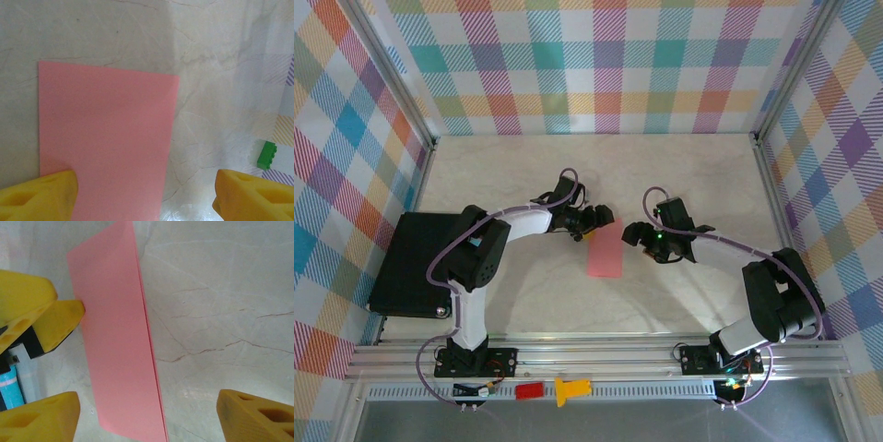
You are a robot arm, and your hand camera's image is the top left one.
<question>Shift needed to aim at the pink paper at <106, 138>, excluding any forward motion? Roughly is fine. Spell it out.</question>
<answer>two centimetres to the left, then one centimetre up</answer>
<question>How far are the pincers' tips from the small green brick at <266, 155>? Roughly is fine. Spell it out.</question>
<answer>forty-five centimetres</answer>
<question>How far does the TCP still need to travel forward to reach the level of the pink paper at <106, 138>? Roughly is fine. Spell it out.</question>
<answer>two centimetres</answer>
